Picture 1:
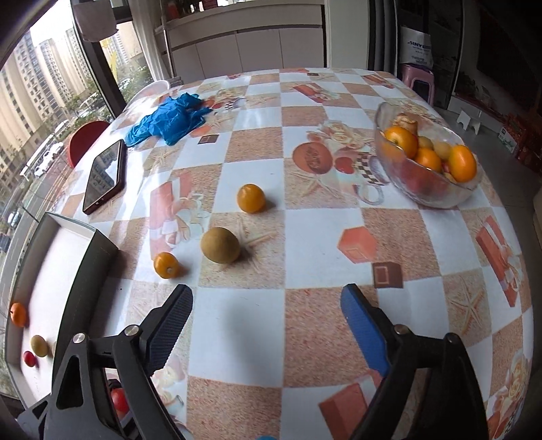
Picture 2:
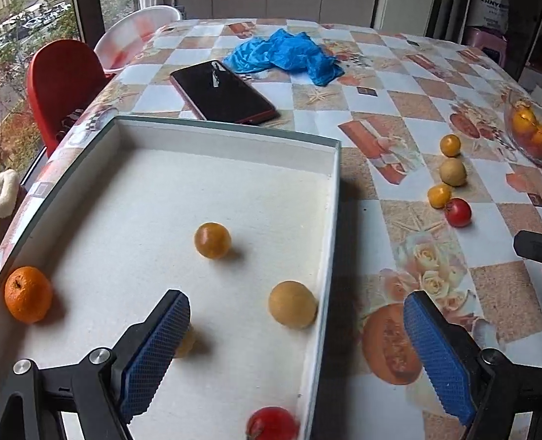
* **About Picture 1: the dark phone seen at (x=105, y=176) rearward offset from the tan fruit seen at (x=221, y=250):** 97 mm
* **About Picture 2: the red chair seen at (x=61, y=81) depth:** 675 mm
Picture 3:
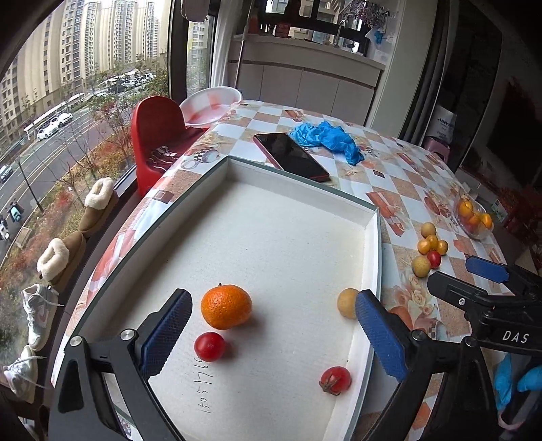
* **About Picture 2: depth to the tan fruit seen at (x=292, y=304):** 155 mm
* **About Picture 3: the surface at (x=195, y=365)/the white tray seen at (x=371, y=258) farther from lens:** The white tray seen at (x=371, y=258)
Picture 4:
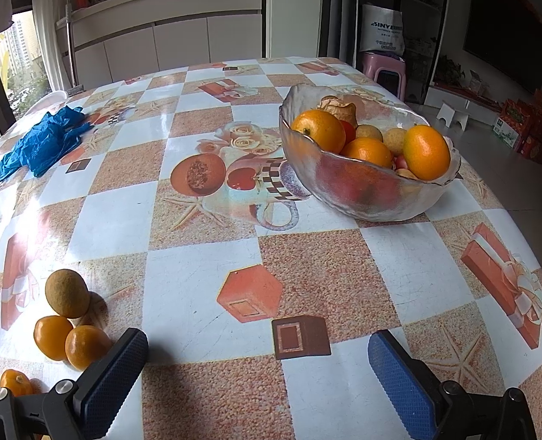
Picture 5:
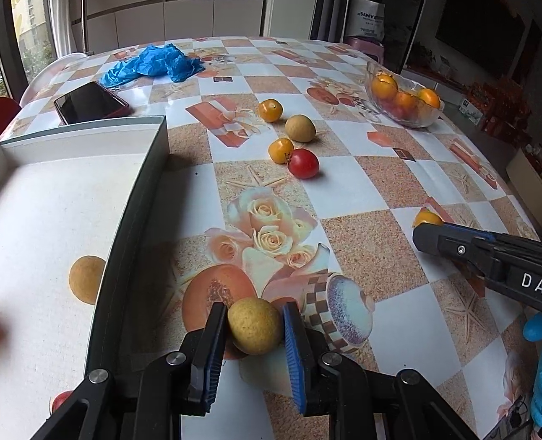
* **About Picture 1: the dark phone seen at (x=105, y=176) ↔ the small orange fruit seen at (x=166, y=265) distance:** 218 mm
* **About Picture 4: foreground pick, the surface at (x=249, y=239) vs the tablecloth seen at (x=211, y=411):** The tablecloth seen at (x=211, y=411)
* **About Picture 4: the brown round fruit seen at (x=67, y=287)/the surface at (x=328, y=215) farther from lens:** The surface at (x=328, y=215)
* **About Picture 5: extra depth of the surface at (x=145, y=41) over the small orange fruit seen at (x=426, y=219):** 975 mm
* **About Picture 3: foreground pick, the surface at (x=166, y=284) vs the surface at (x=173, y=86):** The surface at (x=166, y=284)
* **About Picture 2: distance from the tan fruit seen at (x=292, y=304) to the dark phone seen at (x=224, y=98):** 243 mm
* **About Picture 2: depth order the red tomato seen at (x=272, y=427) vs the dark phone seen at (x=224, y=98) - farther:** The dark phone
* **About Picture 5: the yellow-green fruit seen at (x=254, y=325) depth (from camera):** 100 mm
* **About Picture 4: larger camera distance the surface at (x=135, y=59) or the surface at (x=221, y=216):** The surface at (x=135, y=59)
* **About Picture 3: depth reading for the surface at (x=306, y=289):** 187 mm
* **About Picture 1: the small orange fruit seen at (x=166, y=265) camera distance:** 138 mm
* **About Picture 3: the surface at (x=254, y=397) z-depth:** 118 mm
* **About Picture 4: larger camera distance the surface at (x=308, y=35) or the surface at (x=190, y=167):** The surface at (x=308, y=35)
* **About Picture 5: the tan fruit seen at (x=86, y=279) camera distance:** 100 mm
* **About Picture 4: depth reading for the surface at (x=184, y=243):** 144 mm
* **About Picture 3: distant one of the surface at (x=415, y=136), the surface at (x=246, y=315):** The surface at (x=415, y=136)
